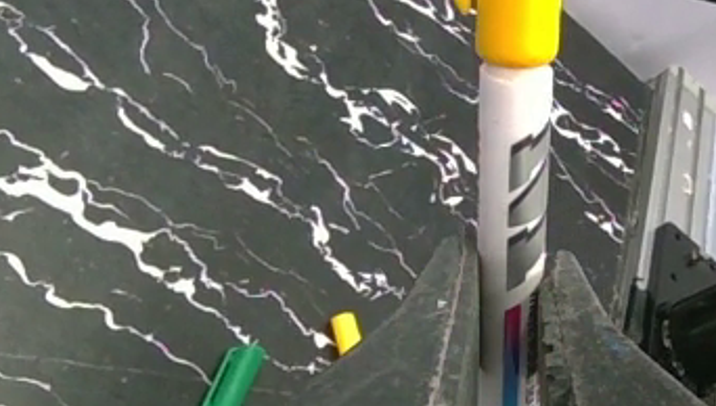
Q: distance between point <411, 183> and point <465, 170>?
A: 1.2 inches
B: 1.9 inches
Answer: B
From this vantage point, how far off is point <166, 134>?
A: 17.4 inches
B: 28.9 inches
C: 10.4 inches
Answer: A
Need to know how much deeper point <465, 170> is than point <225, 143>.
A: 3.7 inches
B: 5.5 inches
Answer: A
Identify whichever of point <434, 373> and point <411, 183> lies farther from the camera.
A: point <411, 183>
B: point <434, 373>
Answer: A
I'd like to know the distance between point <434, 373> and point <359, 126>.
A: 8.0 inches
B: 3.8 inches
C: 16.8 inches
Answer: C
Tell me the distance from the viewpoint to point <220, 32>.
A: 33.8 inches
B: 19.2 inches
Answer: B
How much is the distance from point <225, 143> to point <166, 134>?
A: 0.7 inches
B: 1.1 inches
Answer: B
